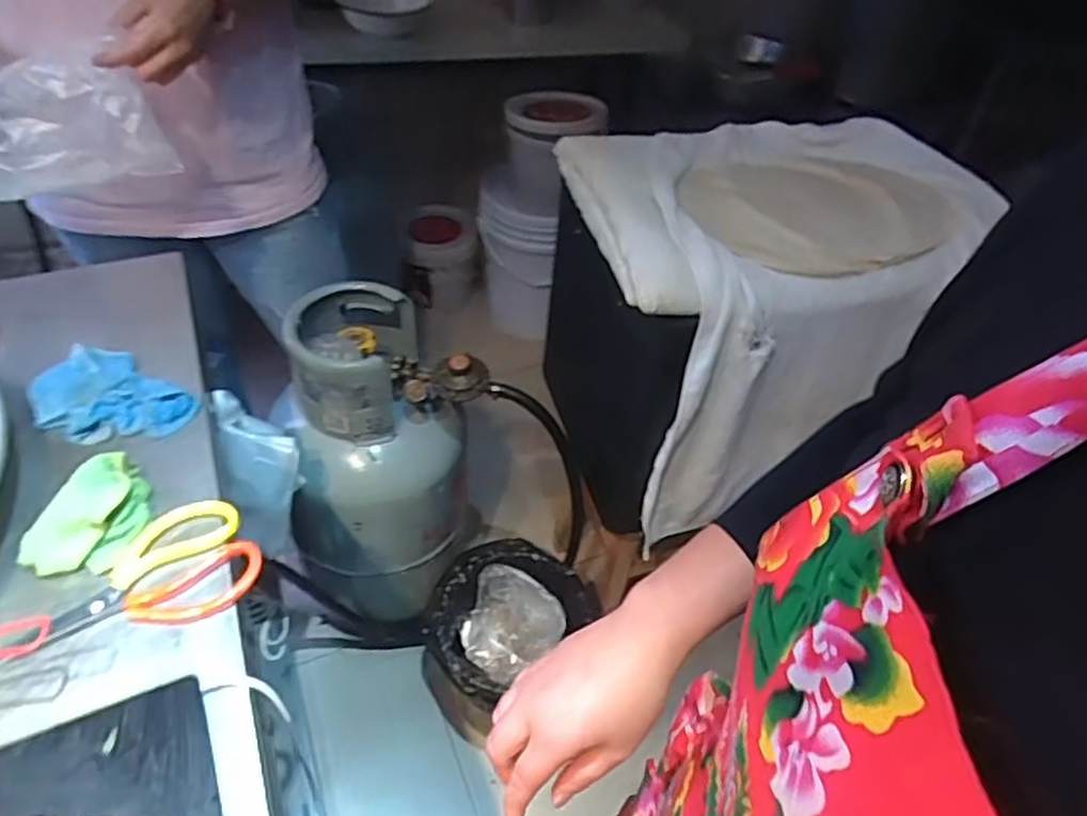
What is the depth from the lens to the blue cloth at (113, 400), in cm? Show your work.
Opposite edges: (29, 385), (196, 414)
Real size across the view ≈ 16.6 cm
Size in the image = √((196 - 29)² + (414 - 385)²) = 169 px
Focal length ≈ 720 px
Distance from the camera = focal length × real size / size in the image = 720 × 16.6 / 169 = 70.7 cm
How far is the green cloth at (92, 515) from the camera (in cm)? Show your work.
Opposite edges: (130, 460), (38, 577)
Real size across the view ≈ 12.5 cm
Size in the image = √((130 - 38)² + (577 - 460)²) = 149 px
Distance from the camera = focal length × real size / size in the image = 720 × 12.5 / 149 = 60.4 cm
